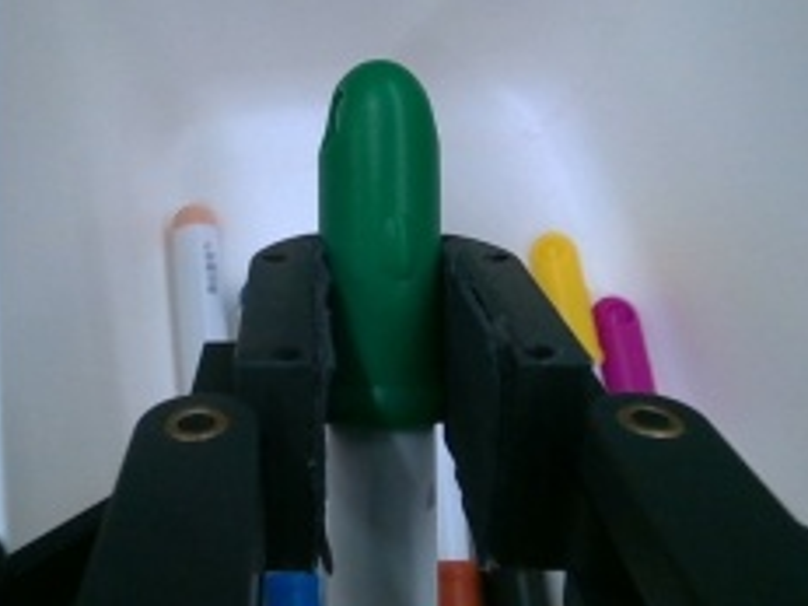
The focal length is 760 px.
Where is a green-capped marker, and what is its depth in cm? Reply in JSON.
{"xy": [376, 155], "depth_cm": 10.5}
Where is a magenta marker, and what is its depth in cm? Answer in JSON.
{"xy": [620, 327], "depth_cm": 24.3}
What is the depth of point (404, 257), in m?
0.100
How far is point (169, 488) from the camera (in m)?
0.060
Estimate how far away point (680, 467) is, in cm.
6.1
